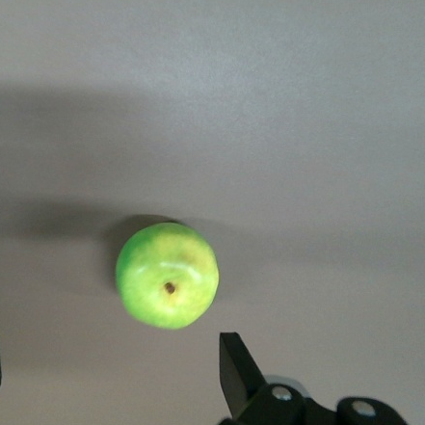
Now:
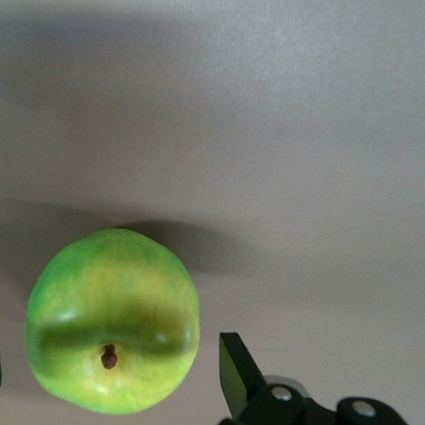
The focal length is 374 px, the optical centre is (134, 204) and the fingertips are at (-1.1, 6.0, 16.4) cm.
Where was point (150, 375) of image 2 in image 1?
[194, 295]
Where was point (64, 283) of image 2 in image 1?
[143, 247]
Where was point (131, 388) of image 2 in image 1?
[183, 305]
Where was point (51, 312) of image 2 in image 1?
[138, 262]
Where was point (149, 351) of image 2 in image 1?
[193, 281]
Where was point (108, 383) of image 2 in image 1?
[170, 303]
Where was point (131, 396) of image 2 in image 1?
[184, 310]
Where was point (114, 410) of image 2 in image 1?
[174, 321]
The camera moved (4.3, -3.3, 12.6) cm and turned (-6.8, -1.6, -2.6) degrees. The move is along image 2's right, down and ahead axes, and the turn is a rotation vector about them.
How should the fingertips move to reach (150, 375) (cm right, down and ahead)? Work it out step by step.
In image 1: (194, 295)
Lens distortion: small
Corrected for the turn = (194, 295) rotated by (6.8, 1.6, 2.6) degrees = (200, 252)
Parallax in y = 252 - 375 = -123 px
Pixels from centre = 252 - 204 = 48 px
Depth = (focal length * move down - pixels from centre * move ahead) / parallax = (374 * (-3.3) - 48 * 12.6) / (-123) = (-1234.2 - 604.8) / (-123) = -1839 / (-123) = 15.0 cm
Right of the camera = (x - centre x) * depth / focal length = (150 - 134) * 15.0 / 374 = 0.6 cm
Down from the camera = (y - centre y) * depth / focal length = (375 - 204) * 15.0 / 374 = 6.9 cm
Offset = (right, down, depth) - fingertips = (0.6, 6.9, 15.0) - (-1.1, 6.0, 16.4) = (1.7, 0.9, -1.4) cm
Between the fingers? yes
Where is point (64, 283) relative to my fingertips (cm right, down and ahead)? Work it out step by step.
In image 1: (143, 247)
Lens distortion: small
Corrected for the turn = (143, 247) rotated by (6.8, 1.6, 2.6) degrees = (152, 203)
Parallax in x = 152 - 64 = 88 px
Pixels from centre = 152 - 134 = 18 px
Depth = (focal length * move right - pixels from centre * move ahead) / parallax = (374 * 4.3 - 18 * 12.6) / 88 = (1608.2 - 226.8) / 88 = 1381.4 / 88 = 15.7 cm
Right of the camera = (x - centre x) * depth / focal length = (64 - 134) * 15.7 / 374 = -2.9 cm
Down from the camera = (y - centre y) * depth / focal length = (283 - 204) * 15.7 / 374 = 3.3 cm
Offset = (right, down, depth) - fingertips = (-2.9, 3.3, 15.7) - (-1.1, 6.0, 16.4) = (-1.8, -2.7, -0.7) cm
Between the fingers? no
